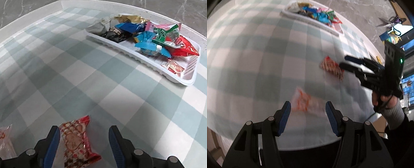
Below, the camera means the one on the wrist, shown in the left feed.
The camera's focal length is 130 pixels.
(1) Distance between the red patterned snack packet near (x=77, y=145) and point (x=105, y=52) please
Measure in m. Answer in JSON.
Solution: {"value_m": 0.200}
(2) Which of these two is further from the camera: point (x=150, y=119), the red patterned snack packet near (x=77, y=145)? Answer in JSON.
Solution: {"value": "point (x=150, y=119)"}
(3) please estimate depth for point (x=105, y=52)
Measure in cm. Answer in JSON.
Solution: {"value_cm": 27.0}
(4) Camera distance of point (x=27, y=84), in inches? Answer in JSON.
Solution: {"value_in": 8.8}
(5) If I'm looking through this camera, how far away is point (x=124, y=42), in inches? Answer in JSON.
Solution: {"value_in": 11.5}
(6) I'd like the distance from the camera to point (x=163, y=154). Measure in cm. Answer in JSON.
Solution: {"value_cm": 13.5}
